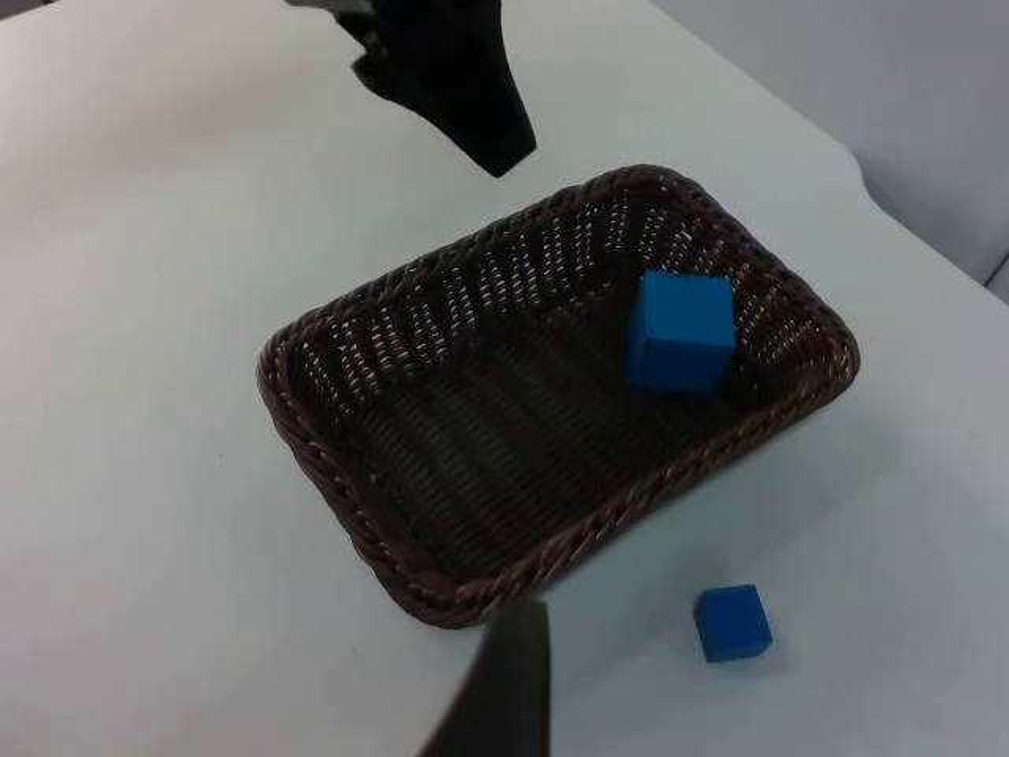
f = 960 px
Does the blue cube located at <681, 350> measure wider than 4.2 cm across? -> Yes
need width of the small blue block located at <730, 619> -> About 3.5 cm
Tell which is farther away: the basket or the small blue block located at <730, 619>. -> The basket
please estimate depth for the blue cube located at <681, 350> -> About 53.3 cm
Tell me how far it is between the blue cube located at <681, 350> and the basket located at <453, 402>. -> About 13.5 cm
